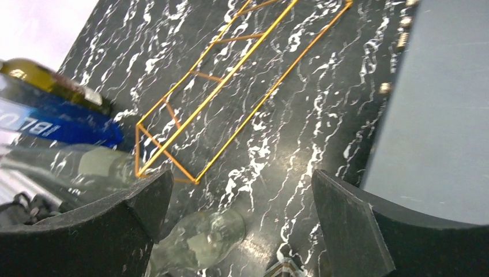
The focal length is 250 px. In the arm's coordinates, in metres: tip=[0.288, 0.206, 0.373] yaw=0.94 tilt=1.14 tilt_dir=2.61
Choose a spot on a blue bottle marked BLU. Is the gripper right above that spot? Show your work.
Blue bottle marked BLU: pixel (38, 115)
Where the gripper would land: (279, 194)
Gap right in the image: about -0.363 m
Gap up in the image: about 0.124 m
Image right, in the arm's axes = (cos(yaw), sin(yaw)) = (cos(0.94), sin(0.94)) = (0.590, 0.808)
Image up, in the arm's axes = (-sin(yaw), cos(yaw)) = (-0.808, 0.590)
Move = gap right * image right + gap up * image up = -0.363 * (0.590, 0.808) + 0.124 * (-0.808, 0.590) = (-0.314, -0.220) m
Goal = tip + move = (0.288, 0.206) + (-0.314, -0.220) = (-0.026, -0.014) m
Length of the move = sqrt((-0.314)^2 + (-0.220)^2) = 0.383 m
Lined up (within 0.02 m)? 0.383 >= 0.02, so no
